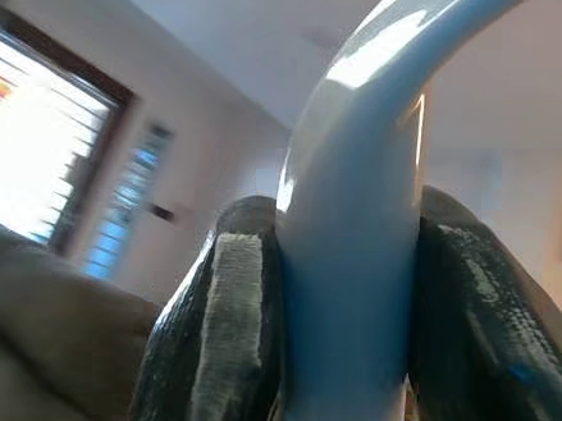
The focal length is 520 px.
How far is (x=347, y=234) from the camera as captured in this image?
70 mm

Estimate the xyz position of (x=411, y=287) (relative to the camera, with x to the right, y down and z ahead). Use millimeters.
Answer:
(19, 11, 76)

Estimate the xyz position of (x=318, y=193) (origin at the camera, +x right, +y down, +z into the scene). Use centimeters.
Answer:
(0.5, -0.2, 6.9)

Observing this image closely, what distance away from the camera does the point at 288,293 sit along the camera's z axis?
7.5 cm

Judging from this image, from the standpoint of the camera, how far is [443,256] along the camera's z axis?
0.230 ft

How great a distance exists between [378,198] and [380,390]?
0.111ft

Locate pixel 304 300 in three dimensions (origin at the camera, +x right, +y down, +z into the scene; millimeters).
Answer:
(3, 13, 75)

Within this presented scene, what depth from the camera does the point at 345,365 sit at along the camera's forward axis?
79 mm

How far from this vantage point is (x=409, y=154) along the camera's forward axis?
0.223ft

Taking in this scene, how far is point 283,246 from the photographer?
7.5 centimetres

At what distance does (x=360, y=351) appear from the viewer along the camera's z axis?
0.257ft

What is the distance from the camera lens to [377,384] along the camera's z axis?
0.082 m

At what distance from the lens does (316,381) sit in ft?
0.266
